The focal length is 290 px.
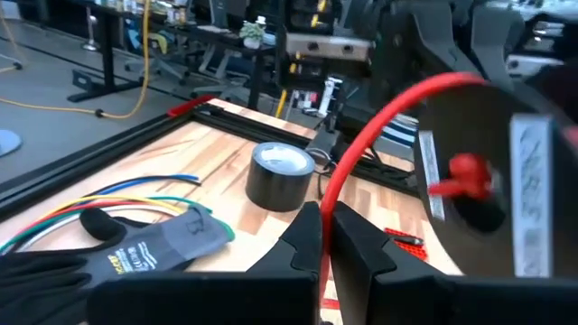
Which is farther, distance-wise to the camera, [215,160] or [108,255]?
[215,160]

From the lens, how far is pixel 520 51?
17.6 cm

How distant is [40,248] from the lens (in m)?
0.32

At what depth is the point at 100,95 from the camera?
273.6 cm

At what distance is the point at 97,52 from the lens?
3788 mm

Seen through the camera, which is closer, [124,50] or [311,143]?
[311,143]

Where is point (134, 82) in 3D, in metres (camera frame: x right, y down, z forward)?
(-1.669, -0.878, 3.075)

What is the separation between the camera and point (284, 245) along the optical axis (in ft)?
0.23

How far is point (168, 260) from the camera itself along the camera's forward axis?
0.34 metres

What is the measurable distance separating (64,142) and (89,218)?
81.10 inches

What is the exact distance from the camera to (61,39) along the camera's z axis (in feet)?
12.71

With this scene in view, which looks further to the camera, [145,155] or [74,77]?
[74,77]

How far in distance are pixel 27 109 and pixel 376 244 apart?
9.766 ft

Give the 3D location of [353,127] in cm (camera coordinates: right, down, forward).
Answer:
(12.5, -7.6, 59.2)

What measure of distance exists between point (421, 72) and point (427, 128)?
3.2 cm

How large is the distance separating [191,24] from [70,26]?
3.36m

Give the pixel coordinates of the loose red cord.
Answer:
[362, 143]

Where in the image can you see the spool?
[470, 171]

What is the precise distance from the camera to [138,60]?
3.37 meters
